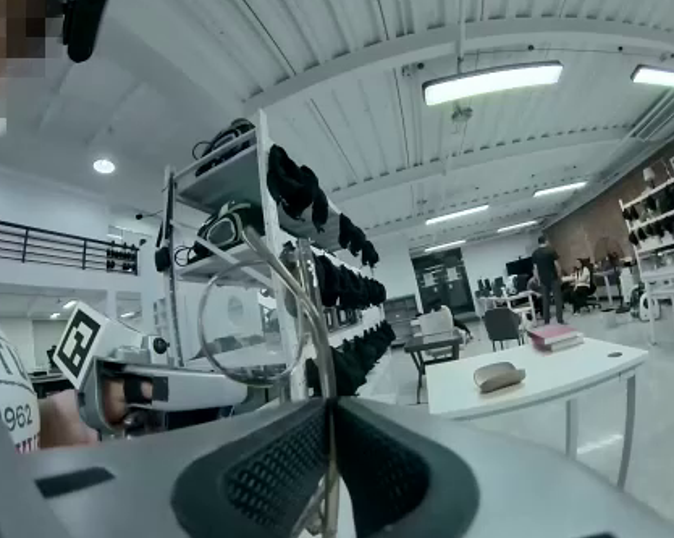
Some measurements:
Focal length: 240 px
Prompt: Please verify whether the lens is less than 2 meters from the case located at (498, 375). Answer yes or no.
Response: Yes

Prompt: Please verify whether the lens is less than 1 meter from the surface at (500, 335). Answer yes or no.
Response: No

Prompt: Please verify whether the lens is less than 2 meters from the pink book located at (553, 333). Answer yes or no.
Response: Yes

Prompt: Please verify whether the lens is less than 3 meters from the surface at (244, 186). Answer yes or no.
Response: Yes

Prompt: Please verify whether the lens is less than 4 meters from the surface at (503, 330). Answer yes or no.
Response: Yes

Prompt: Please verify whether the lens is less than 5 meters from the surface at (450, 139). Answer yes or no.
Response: Yes

